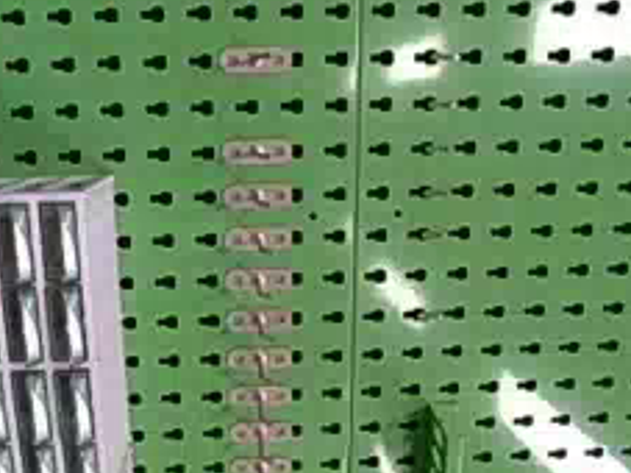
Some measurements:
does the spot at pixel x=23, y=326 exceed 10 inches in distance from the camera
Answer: yes
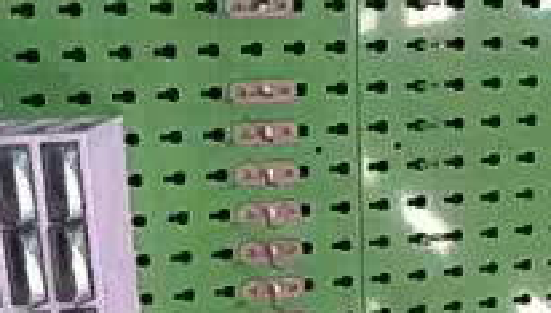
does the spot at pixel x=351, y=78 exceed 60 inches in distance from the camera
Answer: no
